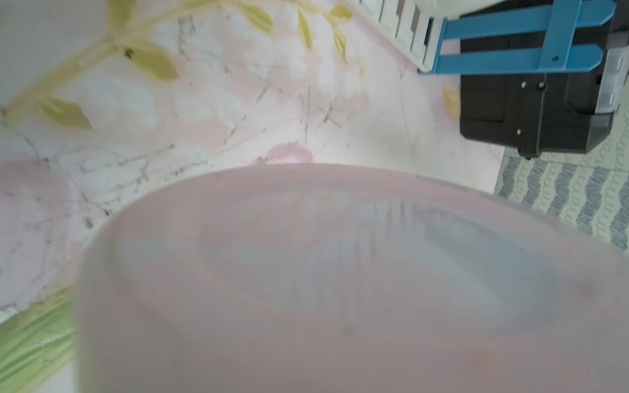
Tell me the distance between the camera and pixel (554, 150). Answer in m. Roughly is fine. 0.42 m.
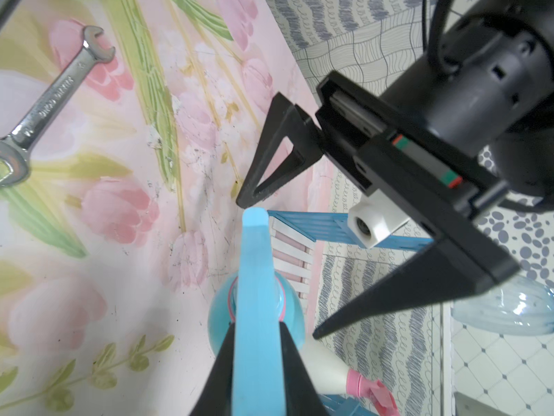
Tell me the distance between the camera and pixel (99, 112). Answer in m. Roughly is fine. 0.20 m.
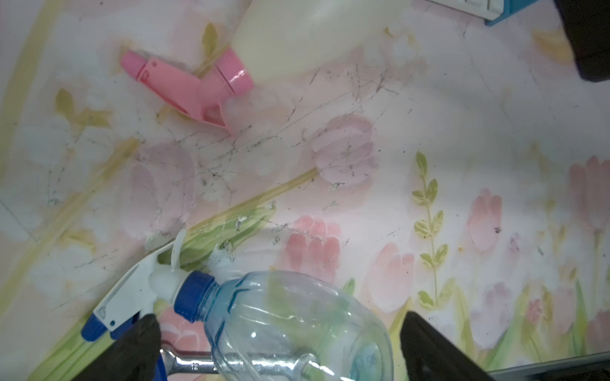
Tell me the distance between the camera and pixel (12, 326). Answer in m. Roughly is fine. 0.15 m.
